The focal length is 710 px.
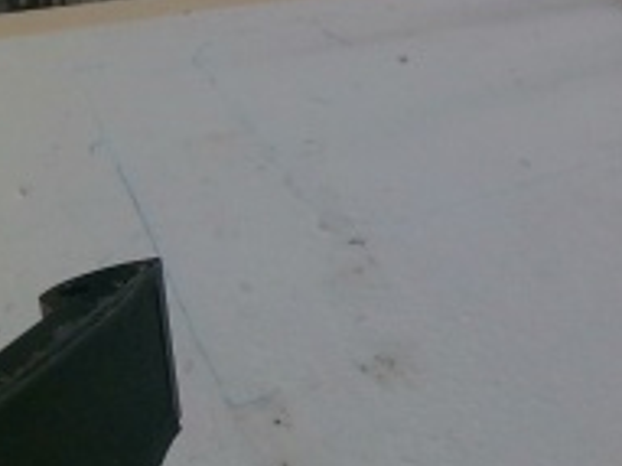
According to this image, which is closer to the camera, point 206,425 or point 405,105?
point 206,425

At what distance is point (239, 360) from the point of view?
20.7 centimetres

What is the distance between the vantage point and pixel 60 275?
0.786 ft

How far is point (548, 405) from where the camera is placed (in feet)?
0.614

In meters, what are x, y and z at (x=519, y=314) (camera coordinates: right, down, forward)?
(0.066, 0.026, 0.215)

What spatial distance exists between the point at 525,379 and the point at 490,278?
0.139 ft

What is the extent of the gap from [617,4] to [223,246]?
12.08 inches

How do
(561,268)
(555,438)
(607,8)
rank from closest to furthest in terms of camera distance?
1. (555,438)
2. (561,268)
3. (607,8)

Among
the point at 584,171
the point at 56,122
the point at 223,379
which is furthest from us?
the point at 56,122

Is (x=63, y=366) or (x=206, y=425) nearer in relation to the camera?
(x=63, y=366)

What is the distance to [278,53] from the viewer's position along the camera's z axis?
0.360 meters

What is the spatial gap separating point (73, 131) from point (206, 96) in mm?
57

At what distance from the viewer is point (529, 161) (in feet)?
0.923

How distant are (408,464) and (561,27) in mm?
297

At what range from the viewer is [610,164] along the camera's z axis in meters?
0.277

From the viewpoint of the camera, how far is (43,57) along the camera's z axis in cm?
36.0

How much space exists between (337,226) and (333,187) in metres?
0.024

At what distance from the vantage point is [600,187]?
265 mm

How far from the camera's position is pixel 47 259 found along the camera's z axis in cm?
24.6

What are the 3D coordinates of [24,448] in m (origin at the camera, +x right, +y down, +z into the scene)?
(-0.024, 0.019, 0.067)

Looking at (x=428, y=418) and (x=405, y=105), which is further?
(x=405, y=105)

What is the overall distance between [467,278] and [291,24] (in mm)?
213

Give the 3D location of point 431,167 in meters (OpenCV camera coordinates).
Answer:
(0.049, -0.026, 0.279)
